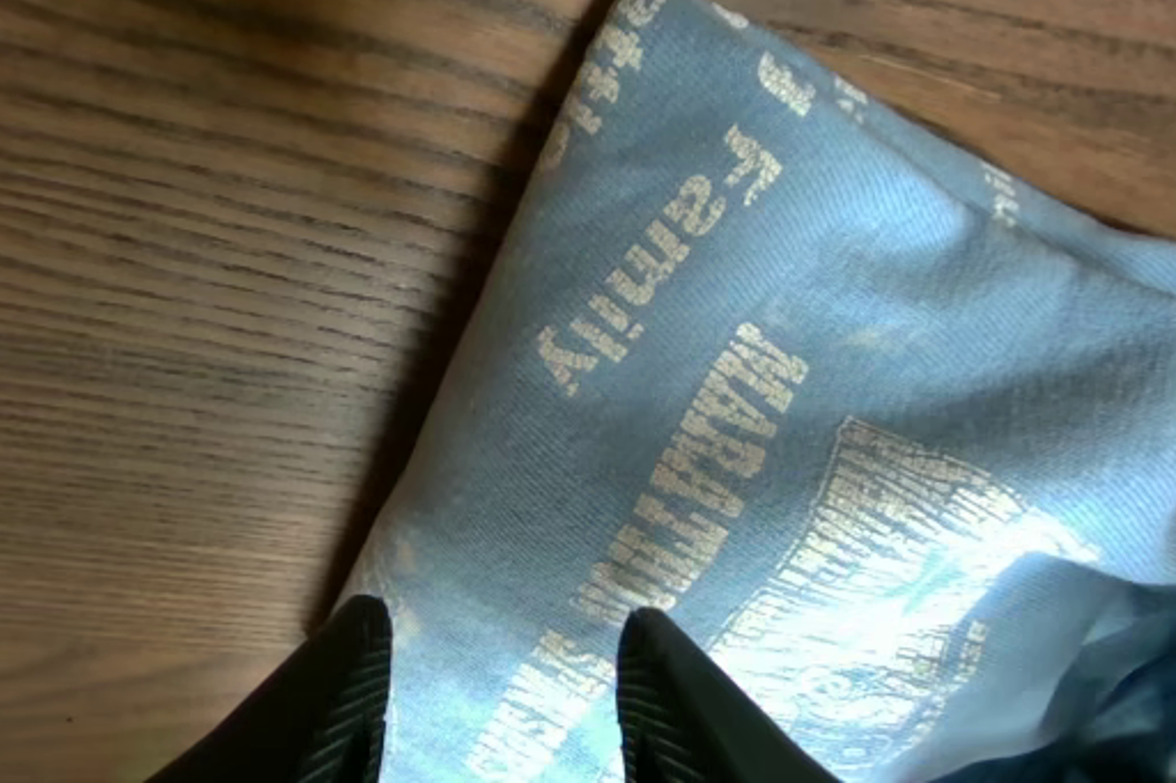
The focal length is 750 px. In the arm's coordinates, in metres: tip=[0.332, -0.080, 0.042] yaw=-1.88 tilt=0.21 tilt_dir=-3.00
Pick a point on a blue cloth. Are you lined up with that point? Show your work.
Blue cloth: pixel (837, 419)
Where the gripper would land: (491, 505)
Offset right in the image ≈ 0.053 m
Offset up in the image ≈ 0.011 m
Image right, in the arm's axes = (cos(yaw), sin(yaw)) = (cos(-1.88), sin(-1.88)) = (-0.304, -0.953)
Image up, in the arm's axes = (-sin(yaw), cos(yaw)) = (0.953, -0.304)
Move = offset right × image right + offset up × image up = 0.053 × (-0.304, -0.953) + 0.011 × (0.953, -0.304) = (-0.006, -0.054) m
New position = tip + move = (0.332, -0.080) + (-0.006, -0.054) = (0.326, -0.134) m
Distance to move = √((-0.006)² + (-0.054)²) = 0.054 m
Lined up (within 0.02 m)? 0.054 ≥ 0.02, so no
